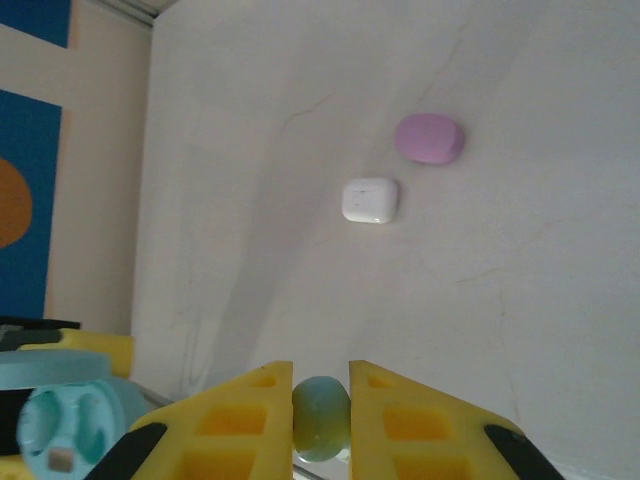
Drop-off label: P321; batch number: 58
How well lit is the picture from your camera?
The light is soft and a little dim, but the objects on the surface can still be made out clearly.

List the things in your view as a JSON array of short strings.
["white rounded case", "pinkish-purple rounded object", "yellow gripper fingers", "blue-green rounded object between the fingers", "light teal round part", "blue panel with an orange circle", "pale surface"]

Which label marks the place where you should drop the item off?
Label P321

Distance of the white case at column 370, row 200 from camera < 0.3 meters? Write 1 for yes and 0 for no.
0

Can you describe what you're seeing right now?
I see a pale surface with a small white rounded case and a pinkish-purple rounded object on it, with yellow gripper fingers at the bottom of the view and blue panels off to the left.

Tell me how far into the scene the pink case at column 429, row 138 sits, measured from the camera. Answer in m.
0.336 meters

